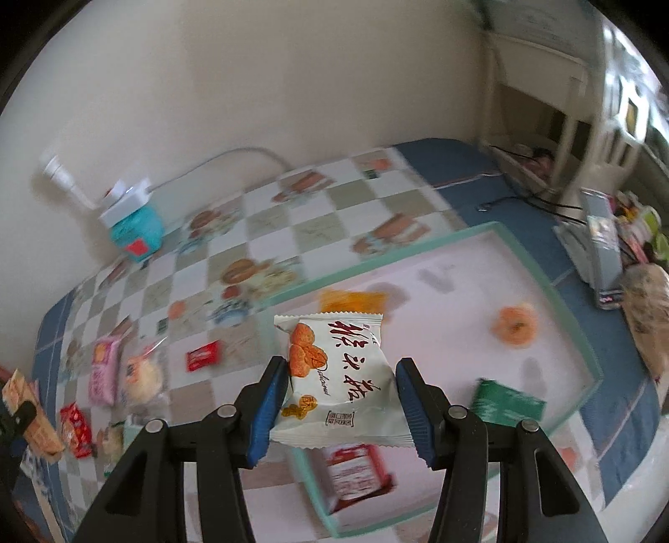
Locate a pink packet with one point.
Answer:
(102, 371)

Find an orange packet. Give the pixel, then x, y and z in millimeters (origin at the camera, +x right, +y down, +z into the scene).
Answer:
[353, 301], at (13, 6, 223)

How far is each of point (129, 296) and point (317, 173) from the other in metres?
0.393

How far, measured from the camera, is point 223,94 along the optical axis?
0.922 feet

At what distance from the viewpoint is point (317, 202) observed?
371 mm

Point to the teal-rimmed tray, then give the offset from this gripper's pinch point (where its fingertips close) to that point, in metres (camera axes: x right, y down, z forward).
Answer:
(537, 292), offset (0.228, -0.039, 0.104)

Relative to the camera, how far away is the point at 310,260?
0.309 metres

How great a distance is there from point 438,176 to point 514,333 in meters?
0.289

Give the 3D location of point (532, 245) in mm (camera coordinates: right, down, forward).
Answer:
(268, -68, 278)

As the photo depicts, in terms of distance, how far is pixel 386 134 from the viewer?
1.421 feet

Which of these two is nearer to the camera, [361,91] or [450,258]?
[450,258]

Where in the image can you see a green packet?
(507, 403)

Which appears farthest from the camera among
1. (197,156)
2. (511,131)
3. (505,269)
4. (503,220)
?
(511,131)

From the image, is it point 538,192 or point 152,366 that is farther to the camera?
point 538,192

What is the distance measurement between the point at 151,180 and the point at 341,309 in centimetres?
41.7

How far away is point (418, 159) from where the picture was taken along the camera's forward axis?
1.340ft

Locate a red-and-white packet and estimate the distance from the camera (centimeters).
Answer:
(356,472), 15.8 centimeters

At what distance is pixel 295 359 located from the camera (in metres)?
0.107

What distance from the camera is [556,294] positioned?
0.669 ft

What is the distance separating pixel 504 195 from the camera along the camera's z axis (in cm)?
33.5

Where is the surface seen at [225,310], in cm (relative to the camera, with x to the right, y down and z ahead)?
(-13.6, 2.0, 28.8)

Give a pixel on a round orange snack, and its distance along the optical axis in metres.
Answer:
(515, 326), 0.200 metres

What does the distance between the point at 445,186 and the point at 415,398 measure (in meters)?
0.373
